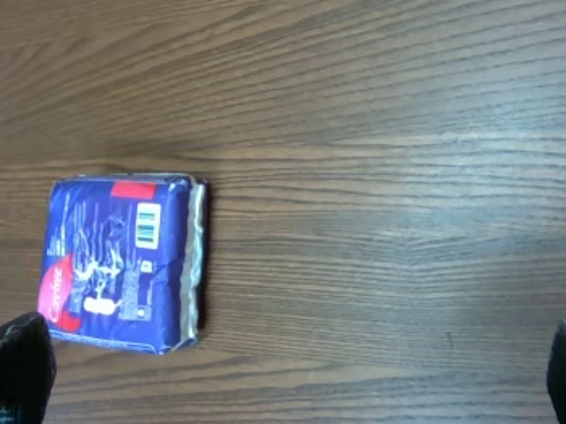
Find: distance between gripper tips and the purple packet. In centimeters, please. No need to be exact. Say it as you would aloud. thirty-four centimetres
